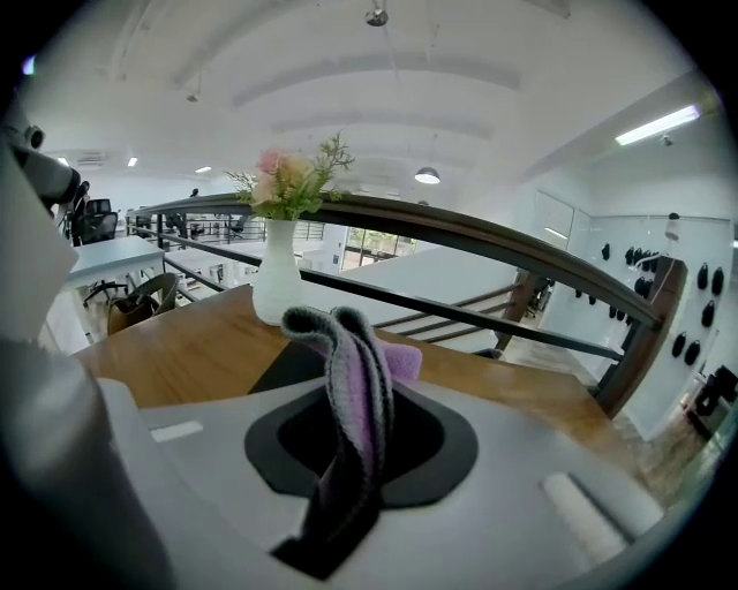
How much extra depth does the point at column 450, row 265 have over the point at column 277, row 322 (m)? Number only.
1.47
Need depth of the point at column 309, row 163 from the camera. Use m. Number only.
0.19
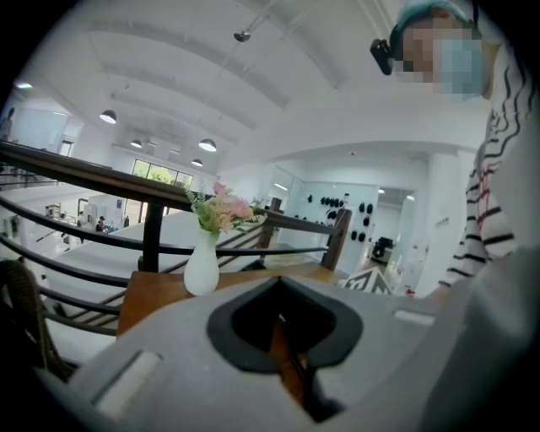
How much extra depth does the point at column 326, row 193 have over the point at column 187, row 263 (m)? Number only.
3.54
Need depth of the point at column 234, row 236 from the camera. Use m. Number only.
2.08
